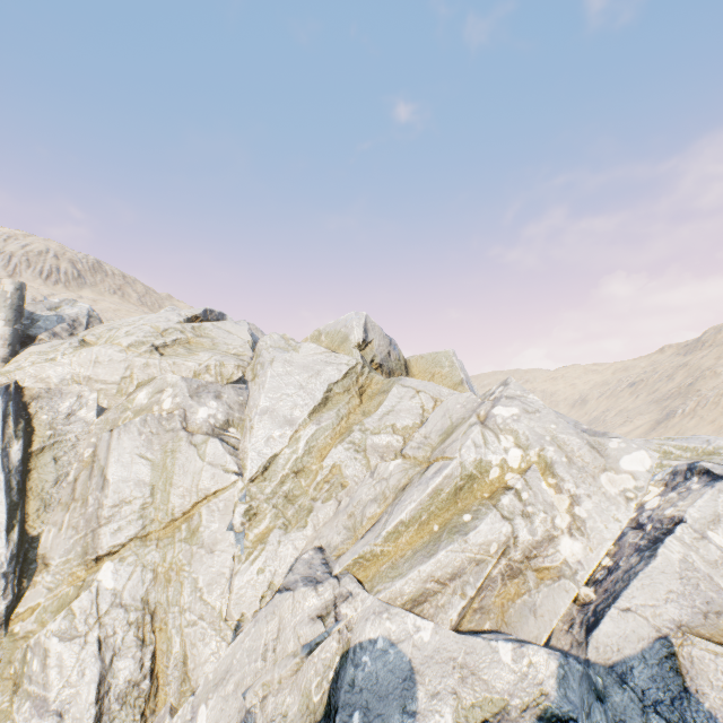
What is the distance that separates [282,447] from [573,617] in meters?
10.4

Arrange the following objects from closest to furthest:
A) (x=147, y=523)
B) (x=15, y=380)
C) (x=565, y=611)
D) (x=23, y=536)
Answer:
1. (x=565, y=611)
2. (x=147, y=523)
3. (x=23, y=536)
4. (x=15, y=380)

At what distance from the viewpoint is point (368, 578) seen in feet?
28.8

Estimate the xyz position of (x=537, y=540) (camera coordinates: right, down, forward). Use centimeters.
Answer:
(388, 395, 798)

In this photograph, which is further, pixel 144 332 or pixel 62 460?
pixel 144 332

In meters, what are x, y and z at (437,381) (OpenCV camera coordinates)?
(4.62, 1.20, 21.89)

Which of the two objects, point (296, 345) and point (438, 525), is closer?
point (438, 525)

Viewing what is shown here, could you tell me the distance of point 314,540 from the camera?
11703mm

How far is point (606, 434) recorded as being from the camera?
9.72 m

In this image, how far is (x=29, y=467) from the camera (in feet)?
54.3

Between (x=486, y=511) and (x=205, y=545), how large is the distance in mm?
9743

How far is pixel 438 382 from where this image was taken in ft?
71.7

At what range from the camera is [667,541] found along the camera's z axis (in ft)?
23.5

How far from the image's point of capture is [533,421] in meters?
10.5

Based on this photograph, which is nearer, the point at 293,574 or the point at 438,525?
the point at 438,525

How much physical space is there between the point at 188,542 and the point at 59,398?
11895 mm

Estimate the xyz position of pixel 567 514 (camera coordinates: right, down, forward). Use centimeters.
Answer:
(464, 344, 813)

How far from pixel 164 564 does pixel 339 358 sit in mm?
10657

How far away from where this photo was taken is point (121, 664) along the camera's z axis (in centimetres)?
1104

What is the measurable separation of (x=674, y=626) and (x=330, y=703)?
6.22 meters

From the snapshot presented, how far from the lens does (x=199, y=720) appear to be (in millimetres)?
7941

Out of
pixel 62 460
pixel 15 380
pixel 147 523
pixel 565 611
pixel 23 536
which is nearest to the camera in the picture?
pixel 565 611

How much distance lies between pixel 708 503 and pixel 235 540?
12.9 m
